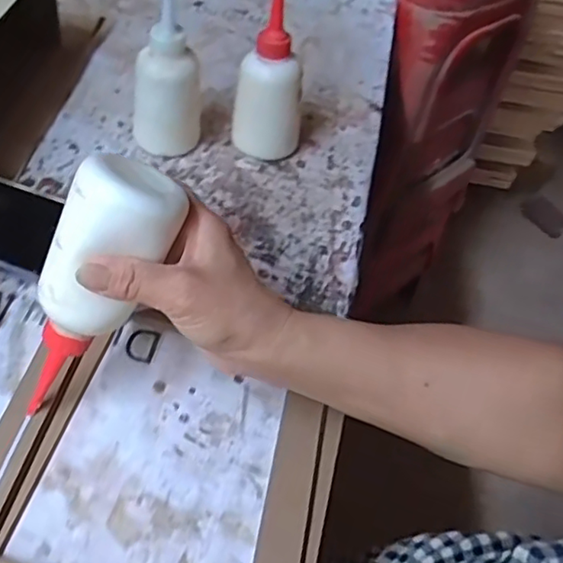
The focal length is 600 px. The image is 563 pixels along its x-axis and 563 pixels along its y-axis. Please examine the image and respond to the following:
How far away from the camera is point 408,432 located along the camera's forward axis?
370 mm

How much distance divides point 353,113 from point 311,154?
0.087m

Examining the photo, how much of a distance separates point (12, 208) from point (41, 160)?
0.231ft

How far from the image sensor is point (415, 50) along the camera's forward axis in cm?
73.7

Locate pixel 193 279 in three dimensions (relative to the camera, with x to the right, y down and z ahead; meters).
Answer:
(-0.046, -0.001, 0.310)

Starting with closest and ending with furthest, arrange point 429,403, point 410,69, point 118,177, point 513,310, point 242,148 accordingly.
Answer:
1. point 118,177
2. point 429,403
3. point 242,148
4. point 410,69
5. point 513,310

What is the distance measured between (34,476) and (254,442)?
137mm

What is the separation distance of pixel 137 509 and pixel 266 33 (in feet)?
1.220

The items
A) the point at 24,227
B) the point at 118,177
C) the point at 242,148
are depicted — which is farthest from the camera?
the point at 242,148

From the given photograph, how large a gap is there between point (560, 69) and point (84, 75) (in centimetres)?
101.7

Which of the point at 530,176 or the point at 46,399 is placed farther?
the point at 530,176

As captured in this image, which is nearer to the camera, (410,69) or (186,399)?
(186,399)

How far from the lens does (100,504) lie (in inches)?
14.37

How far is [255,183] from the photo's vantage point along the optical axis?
542 mm

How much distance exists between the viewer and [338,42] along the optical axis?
70.9cm

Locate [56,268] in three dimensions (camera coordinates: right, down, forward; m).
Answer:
(-0.121, -0.007, 0.314)

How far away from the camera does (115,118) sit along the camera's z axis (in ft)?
1.884

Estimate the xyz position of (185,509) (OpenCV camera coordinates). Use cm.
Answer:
(-5.8, 13.5, 37.2)

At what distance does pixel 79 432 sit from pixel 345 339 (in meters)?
0.183

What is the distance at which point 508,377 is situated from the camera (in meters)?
0.357

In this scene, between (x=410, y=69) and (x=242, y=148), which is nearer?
(x=242, y=148)

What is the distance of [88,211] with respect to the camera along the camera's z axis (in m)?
0.302

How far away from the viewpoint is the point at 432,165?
38.35 inches
